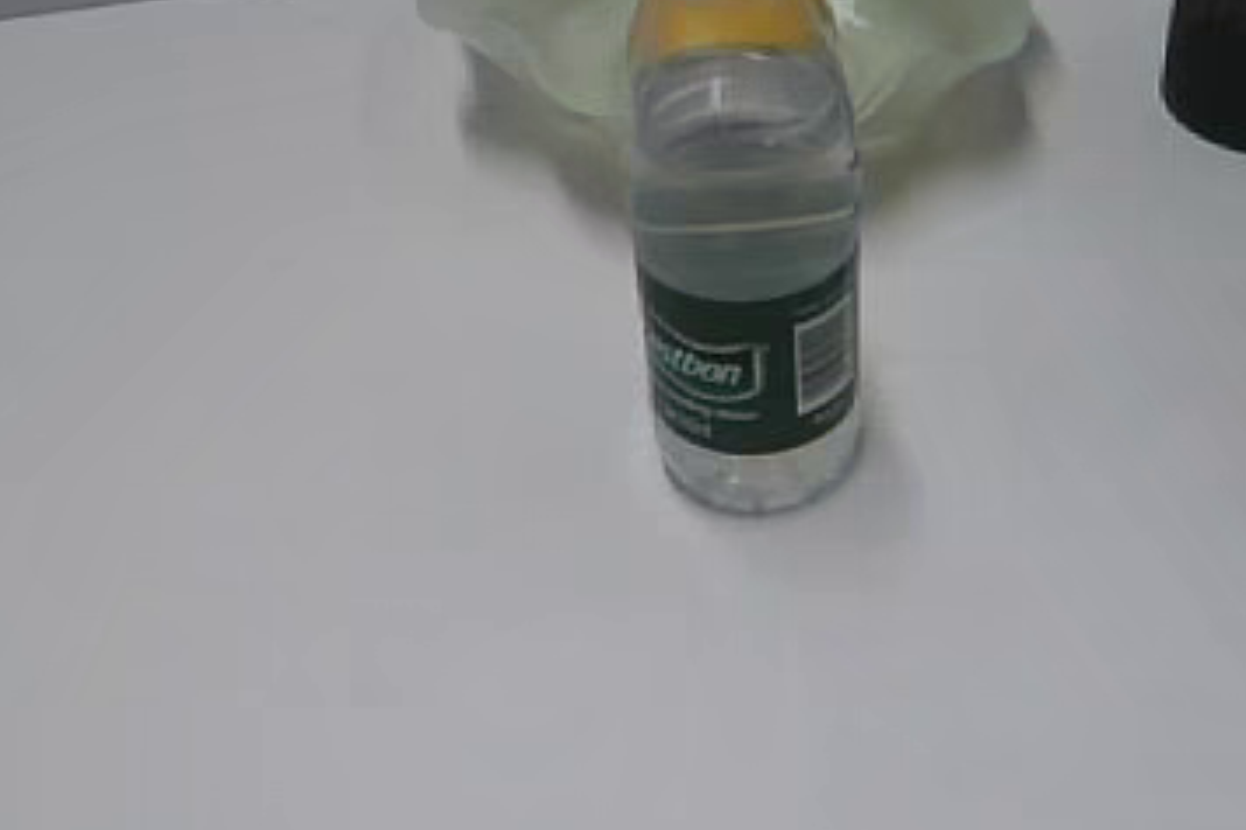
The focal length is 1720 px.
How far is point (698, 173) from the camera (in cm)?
40.0
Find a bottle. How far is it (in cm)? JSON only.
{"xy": [747, 159], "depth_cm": 39.7}
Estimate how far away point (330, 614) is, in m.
0.456
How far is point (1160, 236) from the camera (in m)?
0.557
